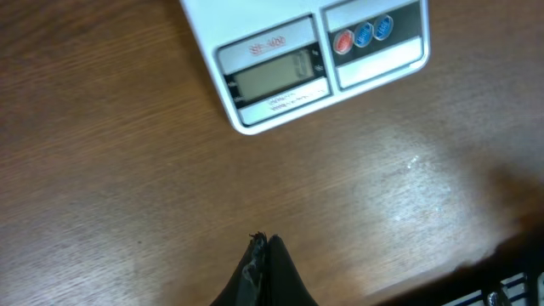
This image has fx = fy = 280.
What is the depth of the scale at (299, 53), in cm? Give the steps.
Real size: about 15.4 cm
Edges: (207, 67), (422, 67)
Size in the image = 422 - 207 = 215 px
Depth = focal length * real size / size in the image = 280 * 15.4 / 215 = 20.1 cm
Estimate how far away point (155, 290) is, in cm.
23.3
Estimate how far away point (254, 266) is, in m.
0.071
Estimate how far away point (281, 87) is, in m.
0.188
